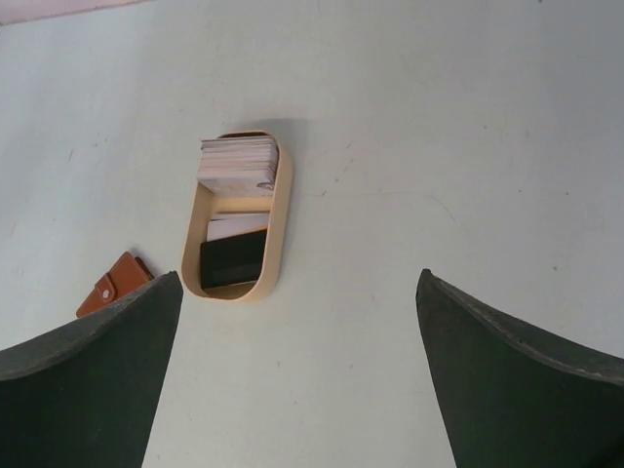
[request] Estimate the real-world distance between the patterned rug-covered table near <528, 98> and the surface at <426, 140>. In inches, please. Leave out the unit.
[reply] not found
[request] Depth to the black card, please. In inches, please. Leave out the unit.
[reply] 17.9
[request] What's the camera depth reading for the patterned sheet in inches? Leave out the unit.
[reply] not found
[request] Which is at a greater distance from the camera, the surface at <20, 445> or the surface at <188, 182>?
[reply] surface at <188, 182>
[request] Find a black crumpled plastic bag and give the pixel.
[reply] not in this picture
